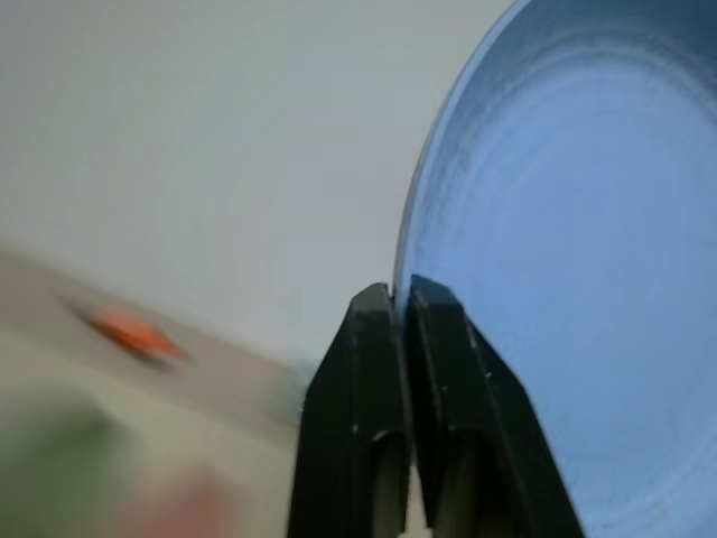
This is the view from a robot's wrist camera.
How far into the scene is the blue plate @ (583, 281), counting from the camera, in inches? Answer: 5.1 inches.
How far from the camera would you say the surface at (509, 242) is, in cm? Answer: 12.1 centimeters.
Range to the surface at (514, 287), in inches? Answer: 4.8 inches.
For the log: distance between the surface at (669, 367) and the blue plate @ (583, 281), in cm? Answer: 5.0 centimeters.
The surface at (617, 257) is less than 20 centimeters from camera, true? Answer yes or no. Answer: Yes.
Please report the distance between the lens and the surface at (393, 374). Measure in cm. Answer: 6.6 centimeters.
